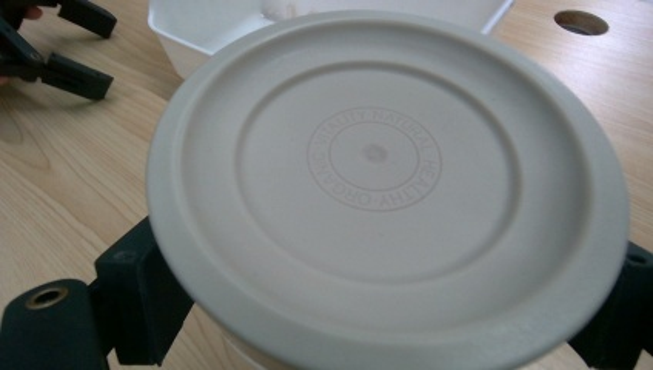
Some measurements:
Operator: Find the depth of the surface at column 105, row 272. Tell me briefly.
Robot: I'd estimate 7cm.
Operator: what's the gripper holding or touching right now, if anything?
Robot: it looks like it's gripping a round, light grey lidded container between its black fingers.
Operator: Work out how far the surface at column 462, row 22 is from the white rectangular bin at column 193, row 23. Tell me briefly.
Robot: That's roughly 22cm.
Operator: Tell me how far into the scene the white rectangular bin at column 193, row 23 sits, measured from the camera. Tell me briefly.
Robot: About 28cm.
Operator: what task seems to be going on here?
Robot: picking up or moving a lidded container
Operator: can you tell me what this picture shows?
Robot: a close view of a round grey lid with a ring of faint embossed text, between black gripper fingers over a light wood table, with a white bin behind it and another black gripper at the upper left.
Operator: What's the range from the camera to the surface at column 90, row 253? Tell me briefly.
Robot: Close to 19cm.
